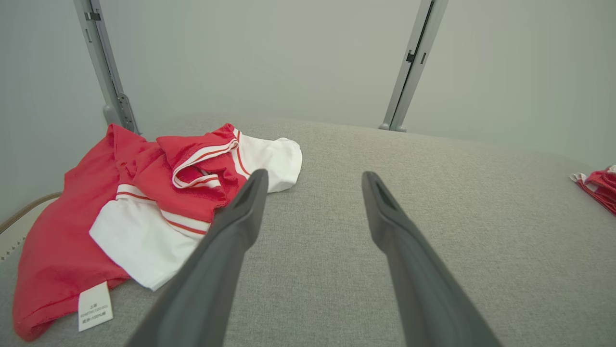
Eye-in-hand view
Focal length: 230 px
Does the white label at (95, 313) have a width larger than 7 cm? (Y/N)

N

